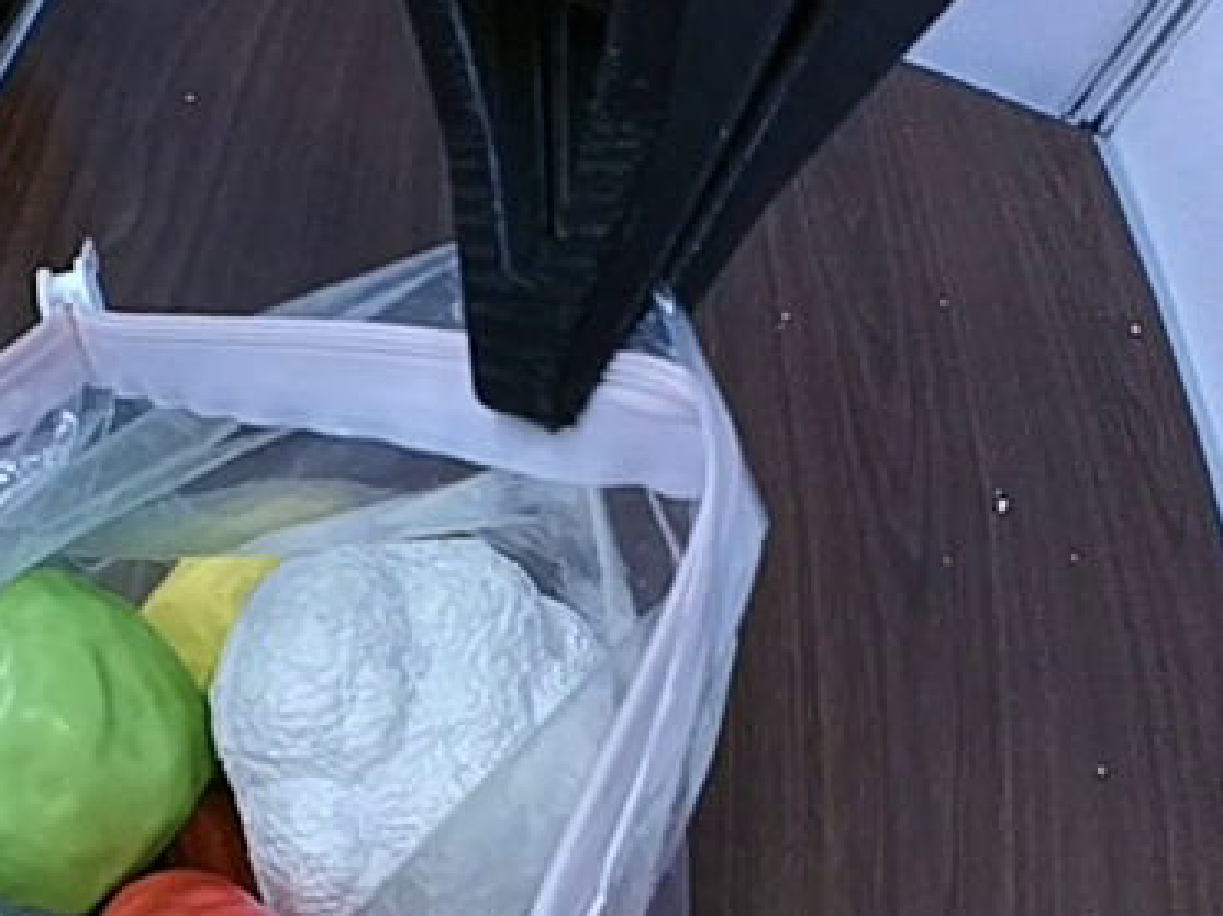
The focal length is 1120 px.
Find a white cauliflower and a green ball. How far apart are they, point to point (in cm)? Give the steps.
White cauliflower: at (384, 673), depth: about 23.3 cm
Green ball: at (54, 766), depth: about 21.8 cm
Difference in the image plane: about 7.0 cm
Depth difference = 23.3 - 21.8 = 1.5 cm
Total distance = sqrt(difference in the image plane^2 + depth difference^2) = sqrt(7.0^2 + 1.5^2) = 7.2 cm
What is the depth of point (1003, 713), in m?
0.45
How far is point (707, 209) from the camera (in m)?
0.11
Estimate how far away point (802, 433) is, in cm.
49.6
